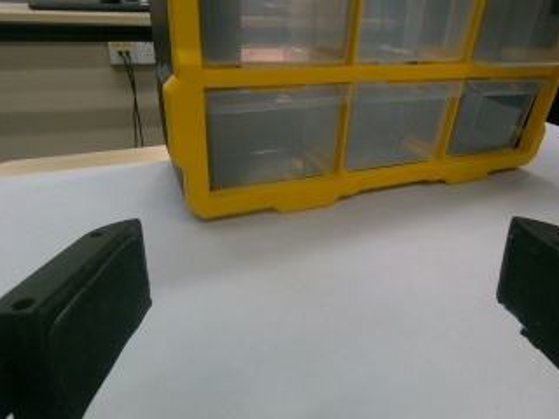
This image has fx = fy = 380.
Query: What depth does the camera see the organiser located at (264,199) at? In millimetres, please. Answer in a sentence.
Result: The estimated depth of the organiser located at (264,199) from the camera is 320 mm.
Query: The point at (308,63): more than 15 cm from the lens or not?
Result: yes
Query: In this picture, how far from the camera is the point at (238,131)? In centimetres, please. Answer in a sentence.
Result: The distance between the lens and the point at (238,131) is 29.9 cm.
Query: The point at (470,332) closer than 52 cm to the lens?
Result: yes
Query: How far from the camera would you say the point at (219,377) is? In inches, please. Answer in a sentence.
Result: The distance from the camera to the point at (219,377) is 7.5 in.
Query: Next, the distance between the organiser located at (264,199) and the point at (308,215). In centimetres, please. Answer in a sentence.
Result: The Euclidean distance from the organiser located at (264,199) to the point at (308,215) measures 4.2 cm.
